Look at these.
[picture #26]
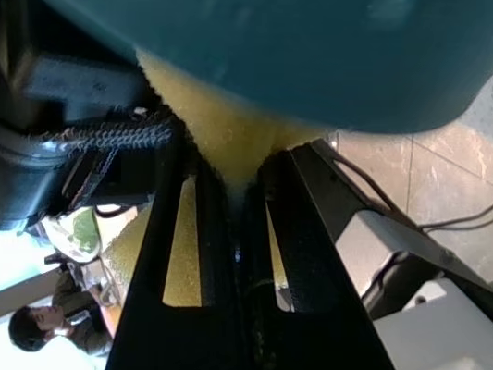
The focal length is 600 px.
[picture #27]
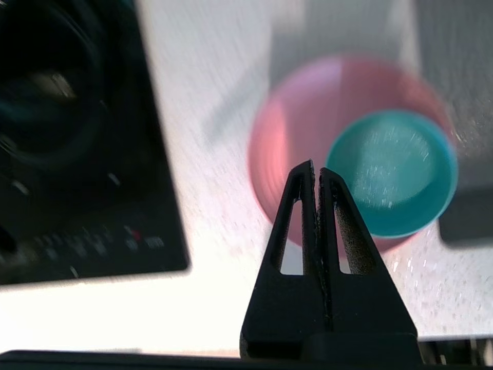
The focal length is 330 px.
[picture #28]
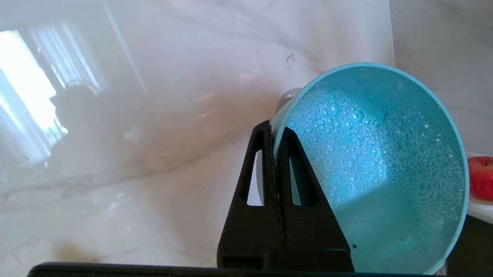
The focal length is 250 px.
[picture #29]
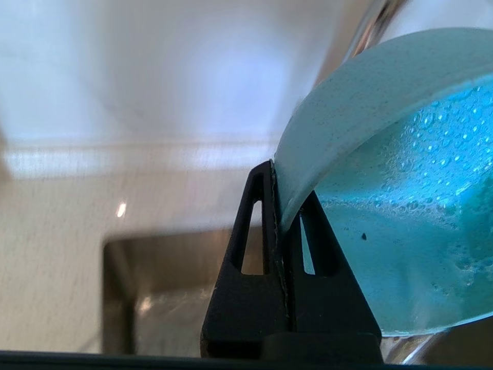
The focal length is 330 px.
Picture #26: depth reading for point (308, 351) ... 9 centimeters
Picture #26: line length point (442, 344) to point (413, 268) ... 9 centimeters
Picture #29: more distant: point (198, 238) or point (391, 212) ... point (198, 238)
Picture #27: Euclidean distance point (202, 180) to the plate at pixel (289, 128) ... 12 centimeters
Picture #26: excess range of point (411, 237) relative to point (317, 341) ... 47 centimeters
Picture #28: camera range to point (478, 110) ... 48 centimeters
